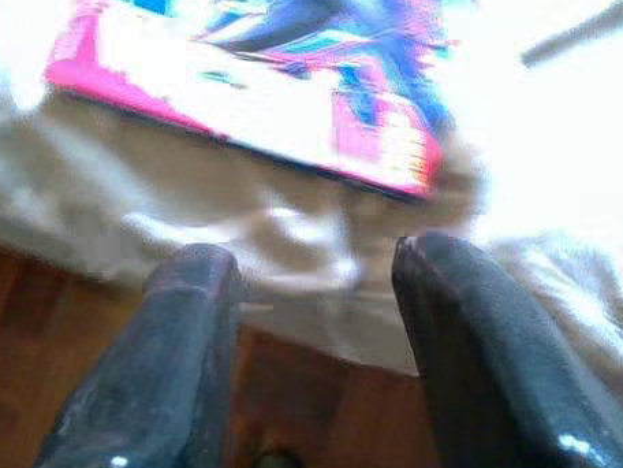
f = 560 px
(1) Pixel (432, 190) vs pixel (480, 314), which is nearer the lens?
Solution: pixel (480, 314)
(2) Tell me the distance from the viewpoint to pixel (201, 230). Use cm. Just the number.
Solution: 29.5
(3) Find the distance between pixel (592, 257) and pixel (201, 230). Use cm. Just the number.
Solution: 20.3
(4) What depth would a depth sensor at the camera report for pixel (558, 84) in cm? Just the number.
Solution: 27.8
